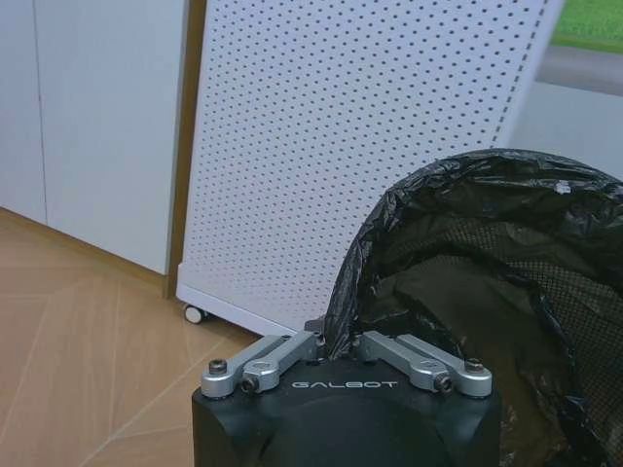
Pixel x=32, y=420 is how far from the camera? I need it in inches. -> 22 in
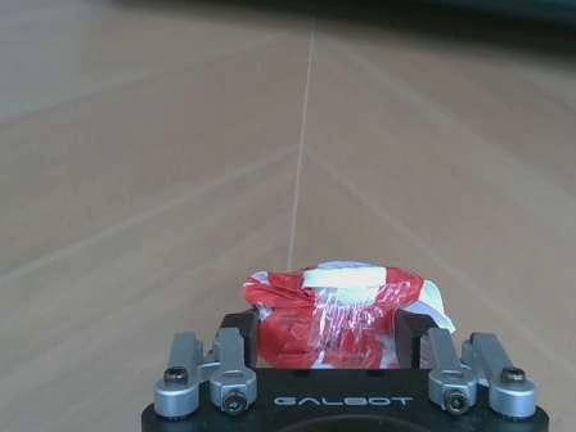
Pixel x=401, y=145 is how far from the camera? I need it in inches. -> 15 in
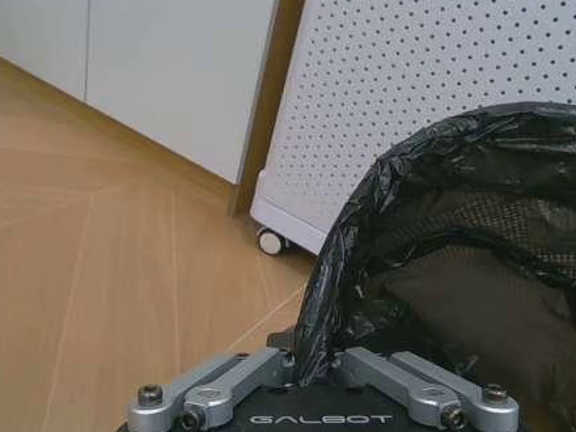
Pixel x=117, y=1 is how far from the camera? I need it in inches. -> 35 in
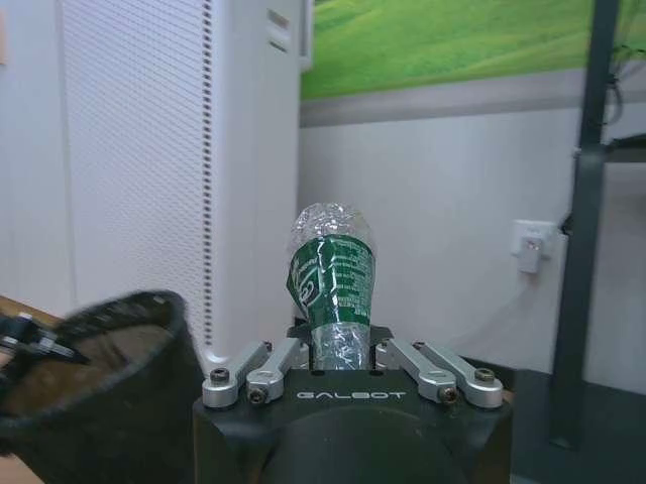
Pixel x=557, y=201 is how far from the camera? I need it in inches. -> 35 in
